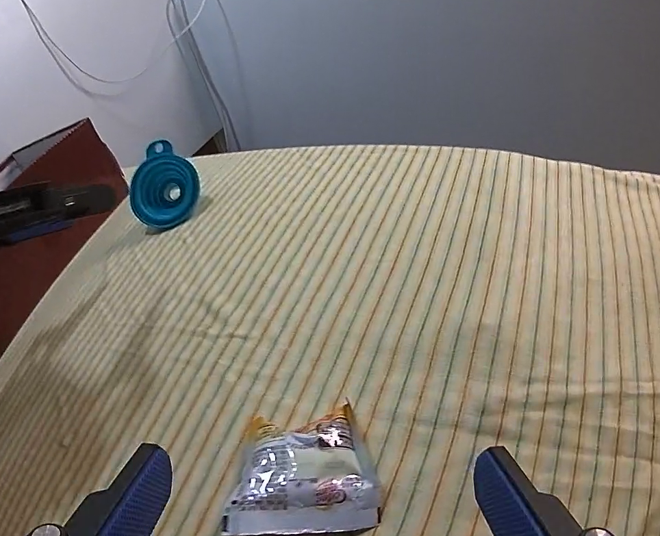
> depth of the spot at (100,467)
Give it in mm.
185 millimeters
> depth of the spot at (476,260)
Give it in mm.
230 millimeters
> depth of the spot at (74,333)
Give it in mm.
274 millimeters
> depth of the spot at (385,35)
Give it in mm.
599 millimeters
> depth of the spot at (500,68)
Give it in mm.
565 millimeters
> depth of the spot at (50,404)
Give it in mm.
228 millimeters
